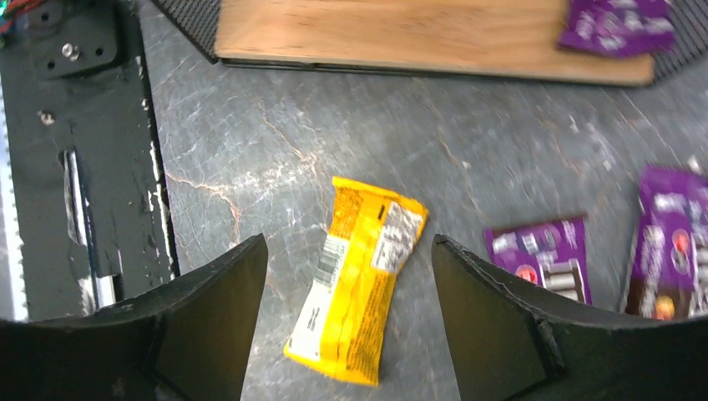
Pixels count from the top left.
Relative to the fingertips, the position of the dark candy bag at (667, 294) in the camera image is lower.
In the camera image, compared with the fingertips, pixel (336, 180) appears higher.
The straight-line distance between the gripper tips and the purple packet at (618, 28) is 8.0 in.
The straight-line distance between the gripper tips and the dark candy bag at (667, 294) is 7.4 in.
